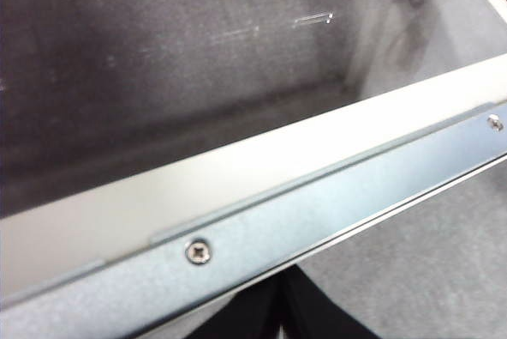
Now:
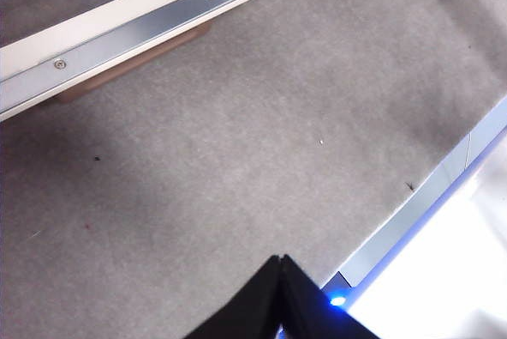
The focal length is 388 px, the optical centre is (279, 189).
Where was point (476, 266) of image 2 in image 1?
out of view
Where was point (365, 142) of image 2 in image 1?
out of view
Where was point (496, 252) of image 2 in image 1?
out of view
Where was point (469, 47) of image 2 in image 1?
out of view
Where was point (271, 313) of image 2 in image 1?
on the gripper
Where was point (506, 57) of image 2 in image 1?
out of view
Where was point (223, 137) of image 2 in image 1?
out of view
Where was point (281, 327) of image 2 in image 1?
on the gripper
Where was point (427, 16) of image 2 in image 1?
out of view
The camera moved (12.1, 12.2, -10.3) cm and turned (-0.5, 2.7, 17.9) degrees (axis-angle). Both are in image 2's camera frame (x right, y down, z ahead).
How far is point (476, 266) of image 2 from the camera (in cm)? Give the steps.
Same point in image 1: out of view, so can't triangulate
Estimated depth ≈ 38.1 cm
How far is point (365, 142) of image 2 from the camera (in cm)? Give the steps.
Same point in image 1: out of view, so can't triangulate
Estimated depth ≈ 36.6 cm
